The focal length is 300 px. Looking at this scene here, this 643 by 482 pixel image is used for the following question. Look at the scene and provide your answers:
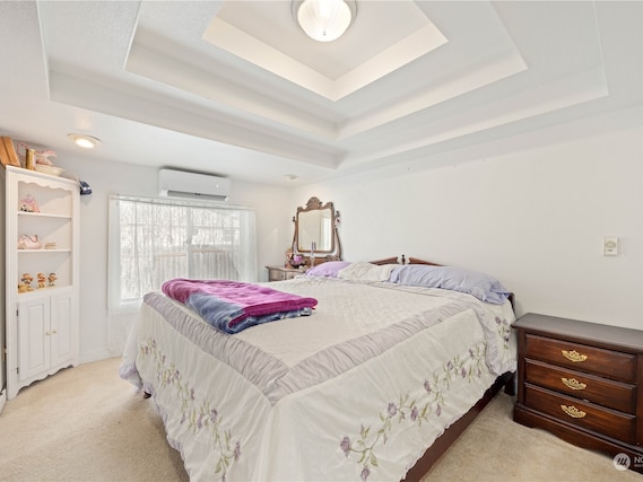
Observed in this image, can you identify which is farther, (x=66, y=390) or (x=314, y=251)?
(x=314, y=251)

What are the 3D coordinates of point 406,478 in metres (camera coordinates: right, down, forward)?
(0.38, 1.06, 1.30)

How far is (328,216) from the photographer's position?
4.15 metres

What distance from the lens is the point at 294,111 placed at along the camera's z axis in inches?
102

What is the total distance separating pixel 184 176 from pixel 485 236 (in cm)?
333

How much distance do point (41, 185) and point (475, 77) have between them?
3658 millimetres

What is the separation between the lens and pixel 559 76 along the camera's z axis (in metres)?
1.91

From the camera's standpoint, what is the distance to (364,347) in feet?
4.03

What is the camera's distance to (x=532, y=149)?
234 cm

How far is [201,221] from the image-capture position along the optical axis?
3962 mm

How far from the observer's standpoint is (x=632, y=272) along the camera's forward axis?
1901 millimetres

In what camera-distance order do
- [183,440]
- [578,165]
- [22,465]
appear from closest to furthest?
1. [183,440]
2. [22,465]
3. [578,165]

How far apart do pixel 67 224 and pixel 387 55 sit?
3.33 metres

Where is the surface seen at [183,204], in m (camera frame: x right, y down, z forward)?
(-1.71, -0.45, 3.78)

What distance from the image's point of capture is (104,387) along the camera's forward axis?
8.48ft

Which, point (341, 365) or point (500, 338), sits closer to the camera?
point (341, 365)

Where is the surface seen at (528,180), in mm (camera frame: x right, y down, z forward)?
(1716, -505, 2366)

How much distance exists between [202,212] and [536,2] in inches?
147

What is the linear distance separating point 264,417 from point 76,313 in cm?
303

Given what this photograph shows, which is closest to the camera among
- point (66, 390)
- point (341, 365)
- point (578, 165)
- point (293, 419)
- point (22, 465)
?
point (293, 419)

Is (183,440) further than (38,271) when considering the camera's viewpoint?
No

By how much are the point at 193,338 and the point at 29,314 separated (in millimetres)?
2072

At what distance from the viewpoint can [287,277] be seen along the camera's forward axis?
4083mm
